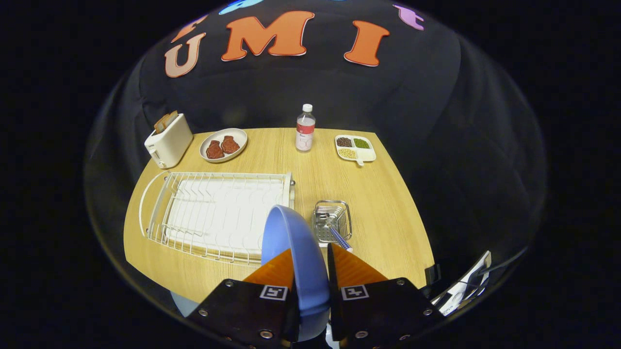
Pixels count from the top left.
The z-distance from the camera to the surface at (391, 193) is 18.5 in.
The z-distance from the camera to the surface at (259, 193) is 16.4 in.
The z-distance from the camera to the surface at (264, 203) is 15.8 in.
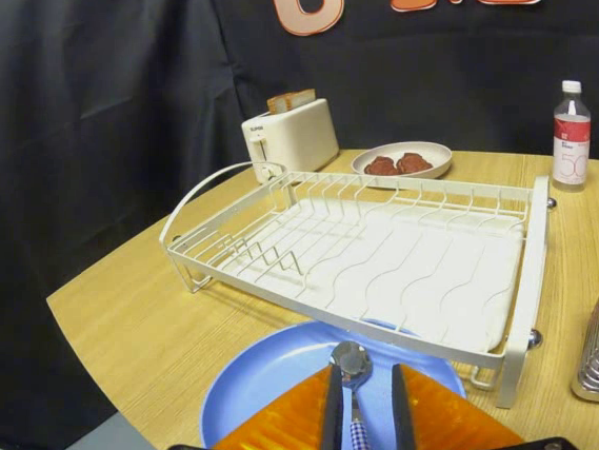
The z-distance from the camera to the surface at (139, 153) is 37.9 in.
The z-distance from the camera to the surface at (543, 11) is 16.4 in.
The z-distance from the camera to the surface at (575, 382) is 6.5 in.
